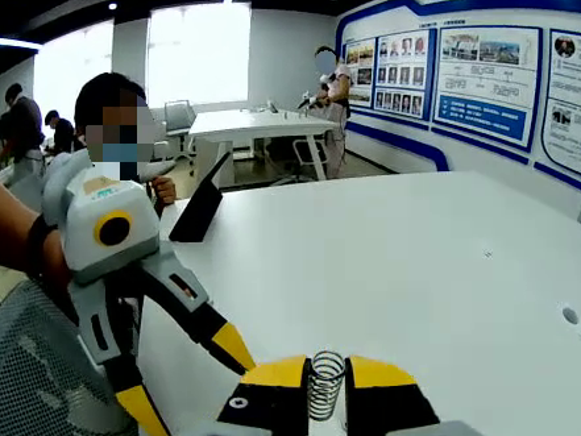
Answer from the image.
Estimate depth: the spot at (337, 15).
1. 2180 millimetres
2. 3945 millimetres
2
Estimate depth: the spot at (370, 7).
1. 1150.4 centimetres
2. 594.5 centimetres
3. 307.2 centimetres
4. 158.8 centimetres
3
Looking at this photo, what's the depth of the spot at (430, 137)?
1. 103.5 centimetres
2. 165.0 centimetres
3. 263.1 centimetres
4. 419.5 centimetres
3
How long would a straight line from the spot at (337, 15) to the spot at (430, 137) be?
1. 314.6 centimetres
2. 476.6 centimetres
1
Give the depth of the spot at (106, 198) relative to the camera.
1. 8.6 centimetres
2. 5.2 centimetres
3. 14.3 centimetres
3
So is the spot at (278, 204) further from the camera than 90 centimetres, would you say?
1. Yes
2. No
2
